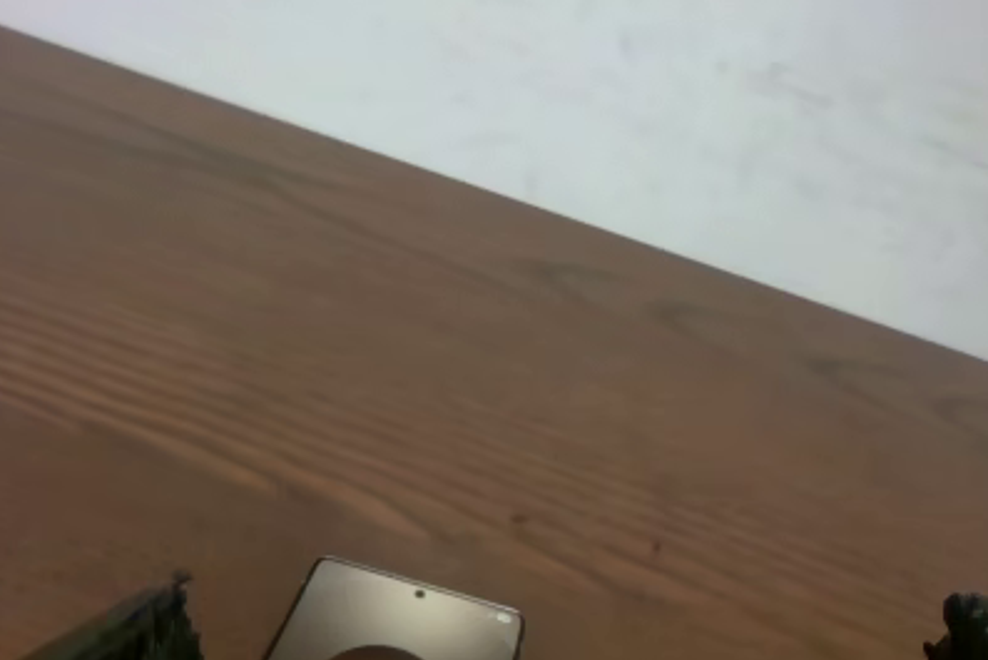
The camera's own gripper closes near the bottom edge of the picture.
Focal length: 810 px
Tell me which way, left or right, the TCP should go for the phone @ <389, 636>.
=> Left
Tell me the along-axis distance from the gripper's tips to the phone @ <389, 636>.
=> 125mm
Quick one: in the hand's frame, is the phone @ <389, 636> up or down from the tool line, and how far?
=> Down by 127mm
